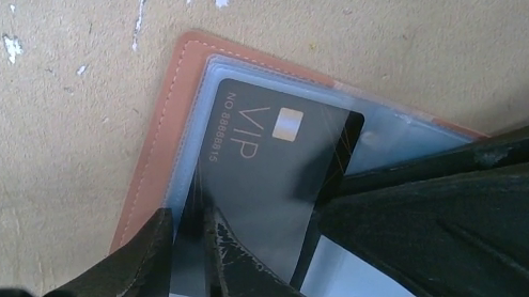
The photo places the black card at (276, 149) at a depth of 15.1 cm.
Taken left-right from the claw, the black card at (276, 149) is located 3.2 cm to the right.
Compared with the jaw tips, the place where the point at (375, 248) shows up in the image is lower.
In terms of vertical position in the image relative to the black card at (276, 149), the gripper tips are further down.
